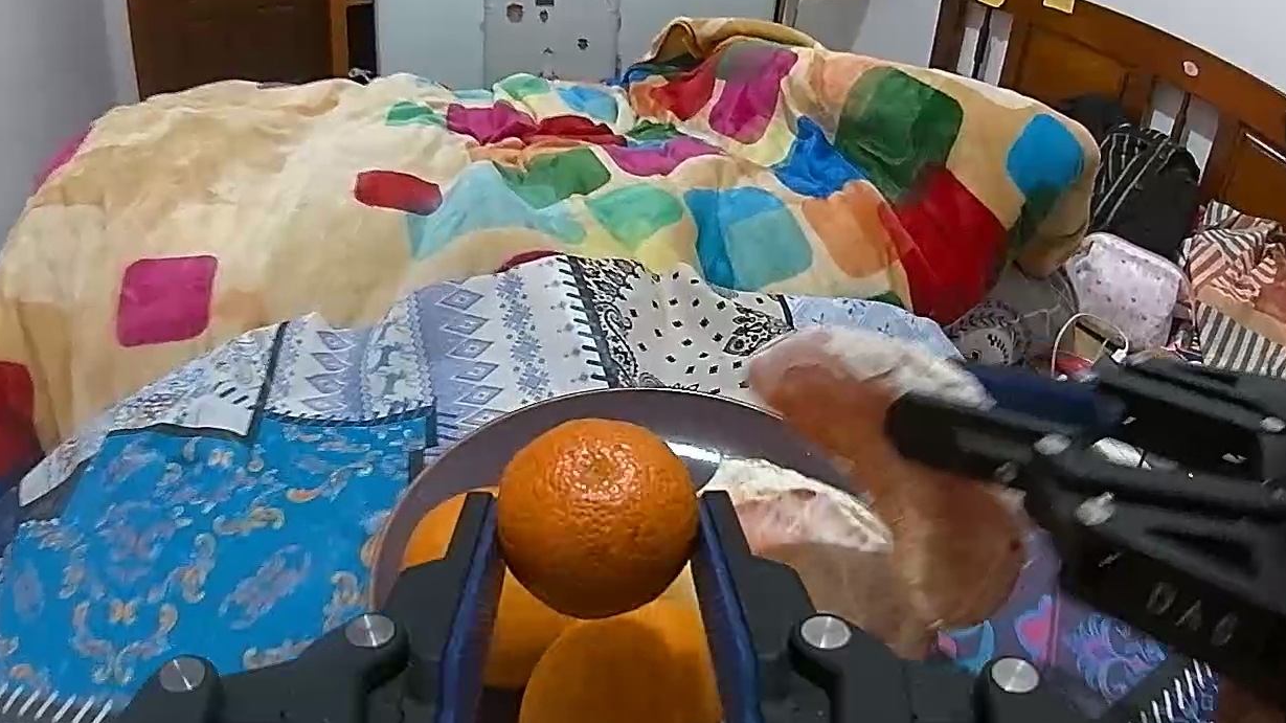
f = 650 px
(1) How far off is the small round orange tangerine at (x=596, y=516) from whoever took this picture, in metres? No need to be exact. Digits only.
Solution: 0.10
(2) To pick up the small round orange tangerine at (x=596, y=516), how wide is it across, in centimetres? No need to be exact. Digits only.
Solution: 3
